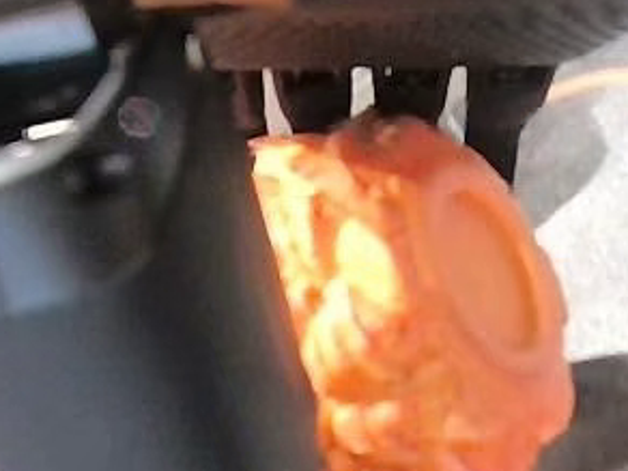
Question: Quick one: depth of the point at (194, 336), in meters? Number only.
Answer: 0.065

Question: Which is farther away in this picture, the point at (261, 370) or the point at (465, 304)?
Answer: point at (465, 304)

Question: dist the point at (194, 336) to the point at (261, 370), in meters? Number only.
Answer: 0.012

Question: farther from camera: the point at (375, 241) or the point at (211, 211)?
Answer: point at (375, 241)

